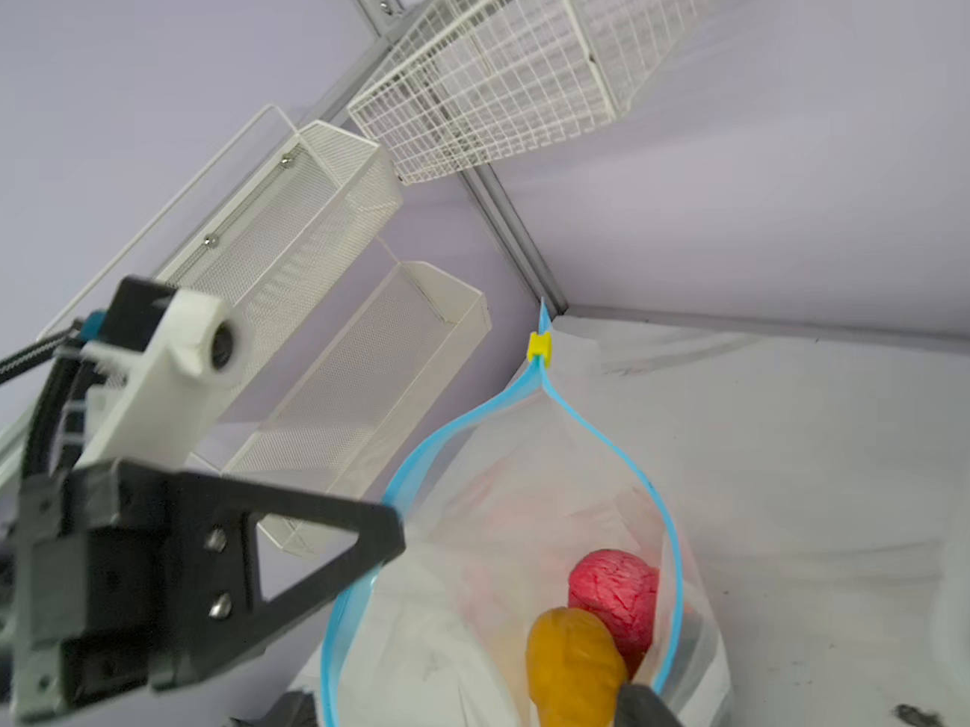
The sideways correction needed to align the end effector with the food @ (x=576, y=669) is 3 in right.
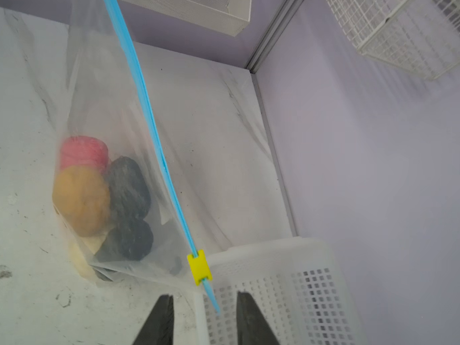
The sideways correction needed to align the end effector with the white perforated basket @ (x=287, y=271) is 7 in right.
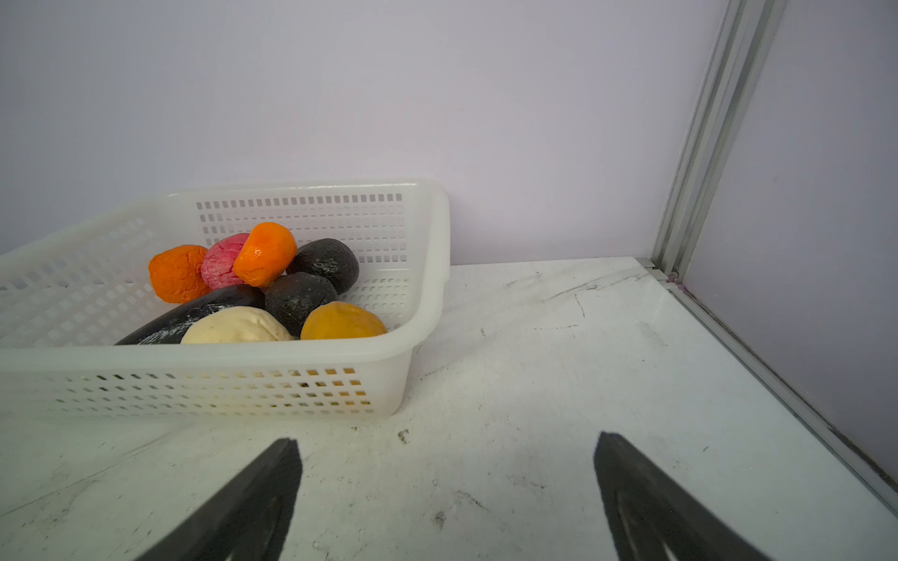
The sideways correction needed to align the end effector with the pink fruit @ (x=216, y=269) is 9 in left.
